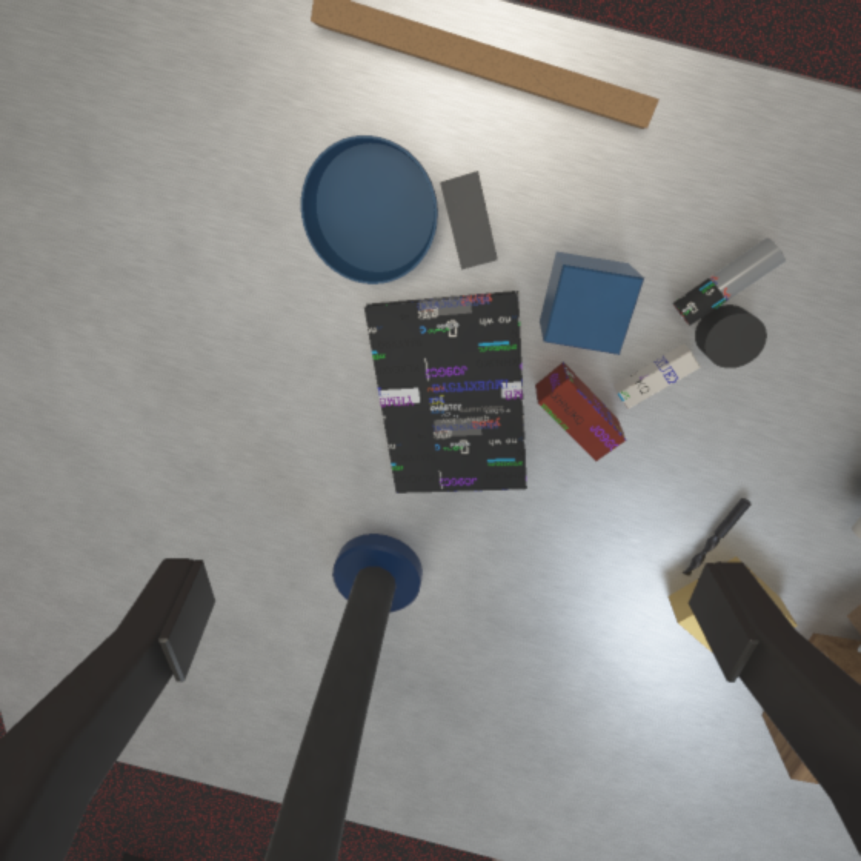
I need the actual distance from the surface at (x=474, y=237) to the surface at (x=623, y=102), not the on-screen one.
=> About 12.2 centimeters
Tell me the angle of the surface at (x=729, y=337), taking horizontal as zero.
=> About 0 degrees
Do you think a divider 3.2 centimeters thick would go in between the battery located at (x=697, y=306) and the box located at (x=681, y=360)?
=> No
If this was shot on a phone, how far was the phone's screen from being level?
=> About 28 degrees
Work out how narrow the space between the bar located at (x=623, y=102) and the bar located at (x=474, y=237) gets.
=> About 5.2 centimeters
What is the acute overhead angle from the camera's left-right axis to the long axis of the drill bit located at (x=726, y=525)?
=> About 70 degrees
